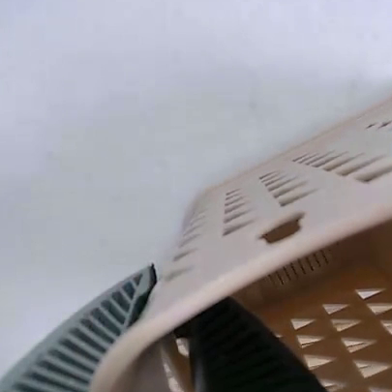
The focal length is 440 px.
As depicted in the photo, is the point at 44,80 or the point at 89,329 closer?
the point at 89,329

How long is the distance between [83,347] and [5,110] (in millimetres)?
177

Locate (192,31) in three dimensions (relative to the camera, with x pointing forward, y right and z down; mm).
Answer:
(217, -1, -81)

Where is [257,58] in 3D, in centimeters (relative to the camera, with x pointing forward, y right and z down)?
(21.4, 2.9, -6.6)

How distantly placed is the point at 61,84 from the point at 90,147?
36mm

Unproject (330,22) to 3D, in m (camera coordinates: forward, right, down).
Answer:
(0.209, 0.063, -0.081)

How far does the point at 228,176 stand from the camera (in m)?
0.218

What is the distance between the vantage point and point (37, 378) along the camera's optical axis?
0.083 m

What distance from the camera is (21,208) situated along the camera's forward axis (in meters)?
0.232

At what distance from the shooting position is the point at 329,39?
209 millimetres

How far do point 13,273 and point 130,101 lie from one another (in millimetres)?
112

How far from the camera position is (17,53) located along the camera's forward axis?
22.9cm

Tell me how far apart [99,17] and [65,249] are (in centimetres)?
12.0

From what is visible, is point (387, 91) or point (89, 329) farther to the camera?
point (387, 91)

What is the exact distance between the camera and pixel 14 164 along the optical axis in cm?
23.2

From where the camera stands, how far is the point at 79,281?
9.07 inches

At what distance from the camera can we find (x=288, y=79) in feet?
0.698

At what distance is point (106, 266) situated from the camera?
228 mm

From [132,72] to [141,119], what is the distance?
2.4cm

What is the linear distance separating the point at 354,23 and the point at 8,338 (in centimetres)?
23.8
